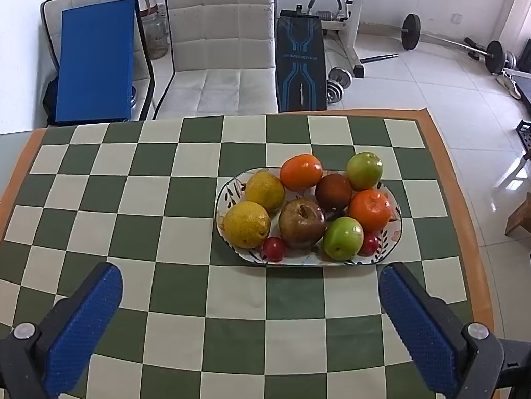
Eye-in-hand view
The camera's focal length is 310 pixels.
### Which side border of the image, right or left, has more space between it and the oval plate located at x=391, y=233?
left

### Suppose the photo fades out column by column, beginning on the right. Is the oval plate located at x=391, y=233 gone before the middle of the picture?
yes

